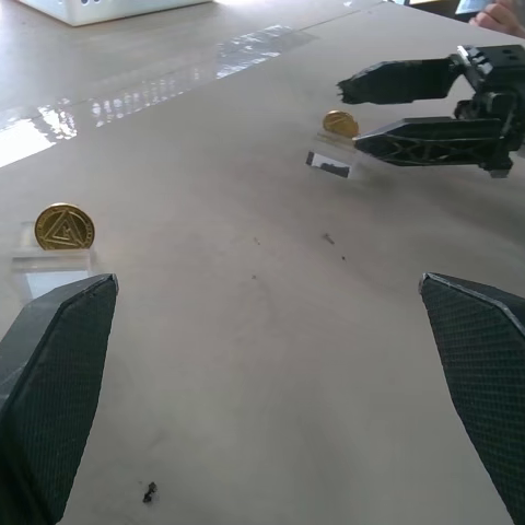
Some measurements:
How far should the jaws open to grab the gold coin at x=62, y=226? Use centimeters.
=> around 2.3 centimeters
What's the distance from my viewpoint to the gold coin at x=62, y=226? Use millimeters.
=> around 182 millimeters
